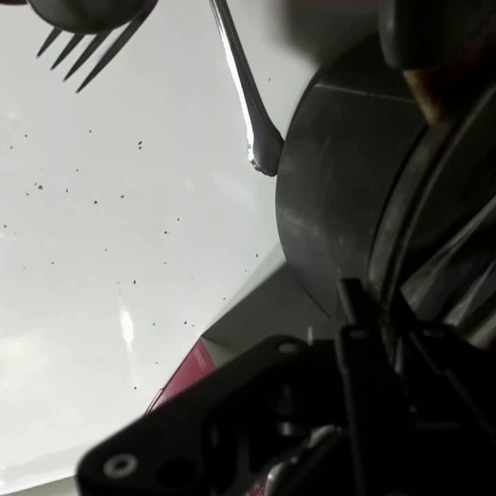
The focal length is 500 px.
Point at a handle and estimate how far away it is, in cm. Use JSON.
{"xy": [262, 133], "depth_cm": 26.6}
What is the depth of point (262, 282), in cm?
30.2
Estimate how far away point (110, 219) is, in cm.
25.6
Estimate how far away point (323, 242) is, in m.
0.215
